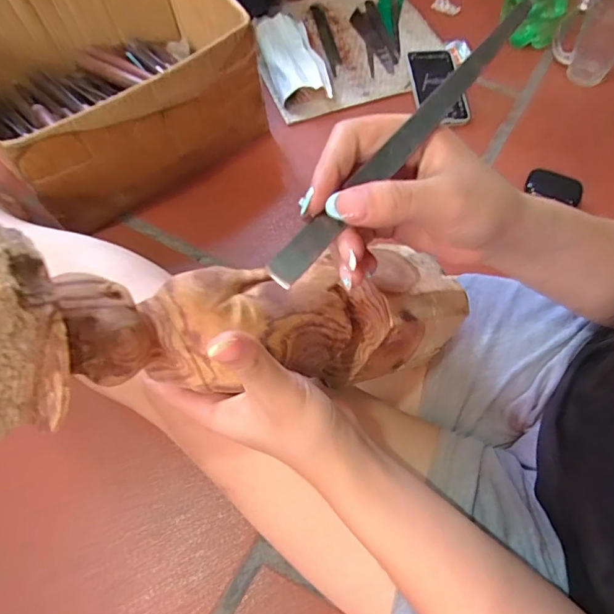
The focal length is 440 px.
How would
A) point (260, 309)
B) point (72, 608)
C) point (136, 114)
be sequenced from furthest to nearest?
point (136, 114), point (72, 608), point (260, 309)

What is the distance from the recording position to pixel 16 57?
2.230 ft

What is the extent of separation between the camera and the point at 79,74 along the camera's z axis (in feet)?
2.407

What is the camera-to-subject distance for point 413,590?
0.226 meters

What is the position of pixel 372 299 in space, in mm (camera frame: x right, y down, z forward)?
(43, -4, 278)

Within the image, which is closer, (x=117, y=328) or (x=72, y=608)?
(x=117, y=328)

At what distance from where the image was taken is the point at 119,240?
64.8cm

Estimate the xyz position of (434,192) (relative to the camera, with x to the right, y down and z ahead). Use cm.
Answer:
(6.2, -5.4, 21.4)

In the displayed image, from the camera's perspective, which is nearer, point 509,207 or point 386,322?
point 509,207

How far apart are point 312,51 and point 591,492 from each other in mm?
781

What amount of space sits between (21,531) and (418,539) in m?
0.440

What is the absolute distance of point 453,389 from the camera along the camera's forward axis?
1.223 feet

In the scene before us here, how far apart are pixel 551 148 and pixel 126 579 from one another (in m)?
0.790

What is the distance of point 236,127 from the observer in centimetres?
66.8

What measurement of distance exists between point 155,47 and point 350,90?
30.3 centimetres

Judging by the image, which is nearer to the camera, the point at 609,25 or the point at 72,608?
the point at 72,608

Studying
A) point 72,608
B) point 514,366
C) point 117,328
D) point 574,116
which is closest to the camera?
point 117,328

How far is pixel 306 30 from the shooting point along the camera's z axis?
837 millimetres

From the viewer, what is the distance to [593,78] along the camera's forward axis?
2.489 feet

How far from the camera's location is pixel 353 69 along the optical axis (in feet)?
2.600

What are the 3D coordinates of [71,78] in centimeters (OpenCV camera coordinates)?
(-31.9, -30.9, 70.5)

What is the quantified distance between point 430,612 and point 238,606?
0.877 ft

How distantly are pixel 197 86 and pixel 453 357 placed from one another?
44.8 centimetres
